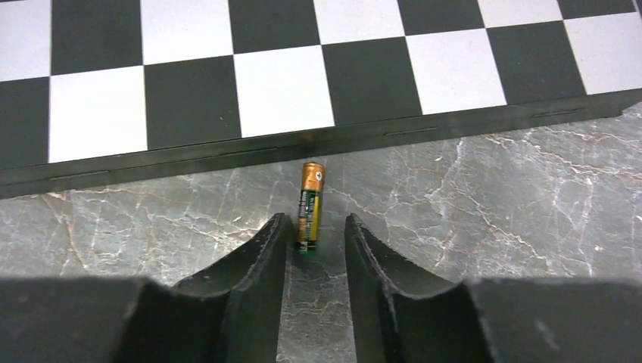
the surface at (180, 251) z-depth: 0.150 metres
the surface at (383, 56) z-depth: 0.133 metres
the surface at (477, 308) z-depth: 0.032 metres
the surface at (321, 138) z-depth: 0.138 metres
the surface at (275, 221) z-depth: 0.131 metres
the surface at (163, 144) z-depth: 0.122 metres
